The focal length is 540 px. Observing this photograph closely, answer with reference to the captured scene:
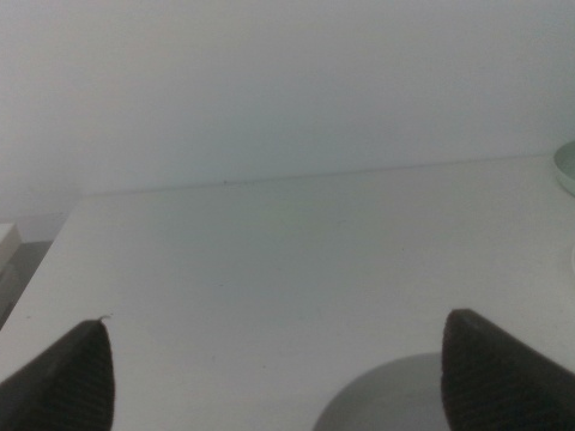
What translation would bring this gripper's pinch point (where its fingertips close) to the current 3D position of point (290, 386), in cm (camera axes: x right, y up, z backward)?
(0.4, -8.1, -23.8)

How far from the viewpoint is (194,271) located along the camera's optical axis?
1.589 ft

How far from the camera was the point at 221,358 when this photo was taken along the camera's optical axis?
0.383 m

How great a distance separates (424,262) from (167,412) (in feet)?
0.819

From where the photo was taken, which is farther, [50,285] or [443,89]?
[443,89]

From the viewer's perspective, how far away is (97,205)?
2.050 feet

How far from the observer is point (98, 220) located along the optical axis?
1.936 ft

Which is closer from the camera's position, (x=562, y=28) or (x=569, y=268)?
(x=569, y=268)

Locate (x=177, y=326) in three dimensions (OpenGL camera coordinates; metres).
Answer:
(-0.085, -0.086, -0.418)

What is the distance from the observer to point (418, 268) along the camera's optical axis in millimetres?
468

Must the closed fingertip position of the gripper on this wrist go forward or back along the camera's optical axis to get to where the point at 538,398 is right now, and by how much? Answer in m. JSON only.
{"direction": "back", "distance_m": 0.035}

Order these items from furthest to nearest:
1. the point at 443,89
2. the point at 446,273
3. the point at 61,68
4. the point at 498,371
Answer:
1. the point at 443,89
2. the point at 61,68
3. the point at 446,273
4. the point at 498,371

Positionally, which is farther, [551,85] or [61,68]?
[551,85]

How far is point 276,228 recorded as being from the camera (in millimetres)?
545

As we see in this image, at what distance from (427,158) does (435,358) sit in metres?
0.347

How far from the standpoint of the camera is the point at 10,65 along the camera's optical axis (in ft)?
1.853

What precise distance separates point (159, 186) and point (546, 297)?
425 mm

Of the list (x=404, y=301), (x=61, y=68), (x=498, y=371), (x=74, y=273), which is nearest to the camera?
(x=498, y=371)

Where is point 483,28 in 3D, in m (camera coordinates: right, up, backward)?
(0.207, 0.199, -0.590)

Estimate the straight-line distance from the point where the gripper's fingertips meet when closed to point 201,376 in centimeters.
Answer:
26.8

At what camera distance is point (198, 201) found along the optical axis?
614mm

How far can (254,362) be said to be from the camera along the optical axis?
37.8 centimetres

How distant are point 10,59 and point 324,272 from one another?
0.399m

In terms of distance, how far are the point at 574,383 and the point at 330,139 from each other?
0.558 m

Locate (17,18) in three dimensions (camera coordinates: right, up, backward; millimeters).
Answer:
(-275, 201, -543)

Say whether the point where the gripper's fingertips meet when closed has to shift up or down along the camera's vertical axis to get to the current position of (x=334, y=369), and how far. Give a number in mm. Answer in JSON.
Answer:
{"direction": "down", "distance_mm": 72}

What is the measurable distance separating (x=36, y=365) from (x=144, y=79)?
53.2cm
